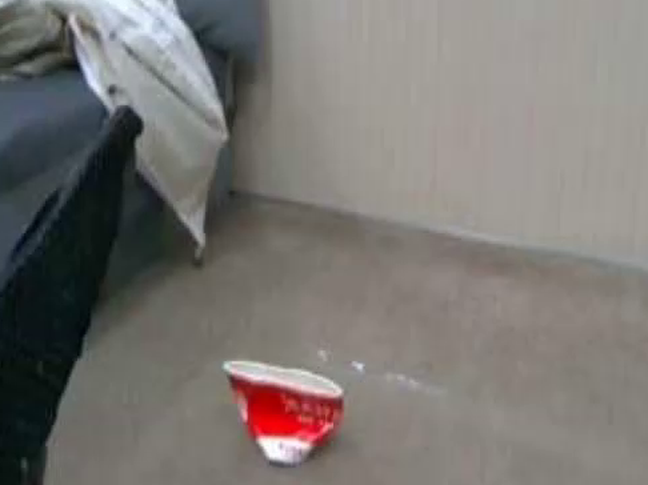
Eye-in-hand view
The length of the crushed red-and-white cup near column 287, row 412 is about 131 mm.
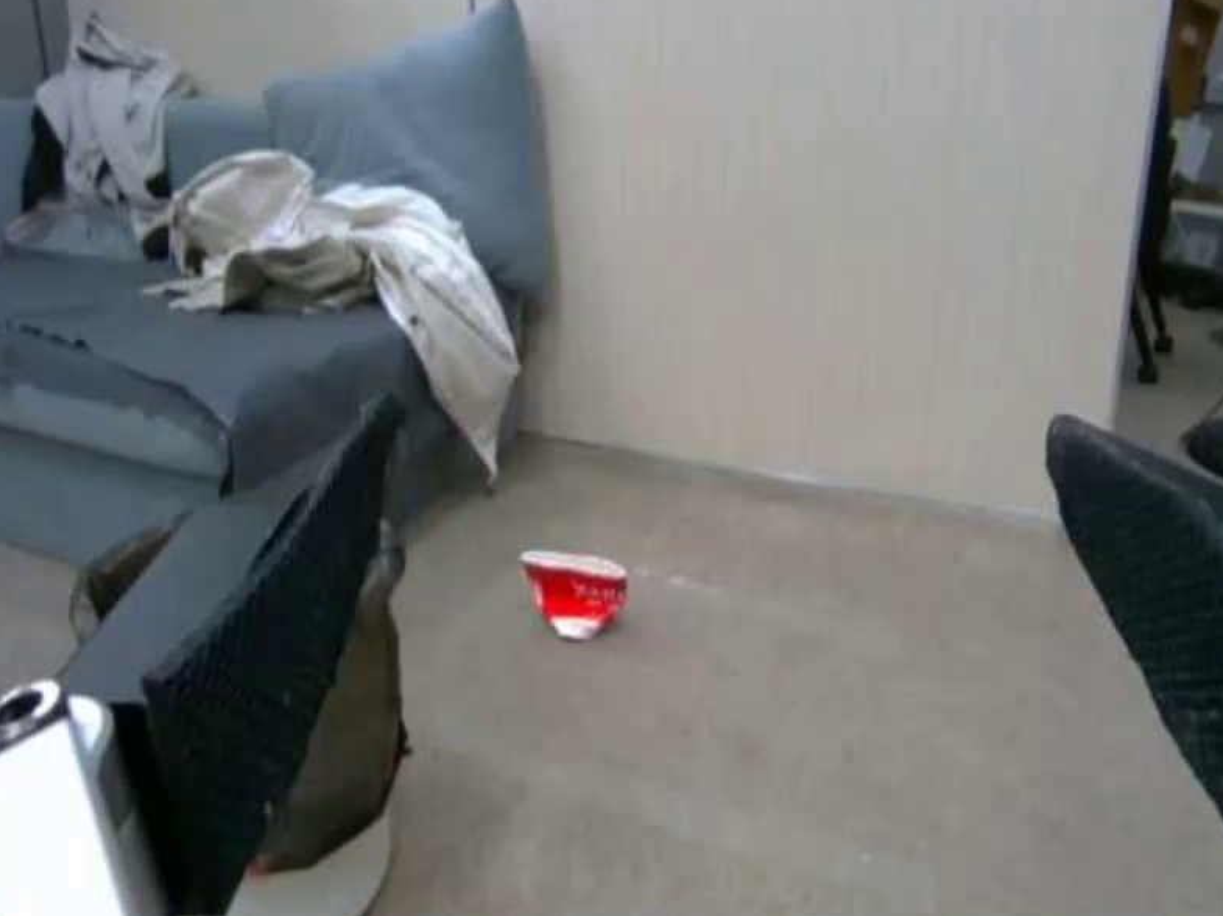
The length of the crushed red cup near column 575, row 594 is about 133 mm.
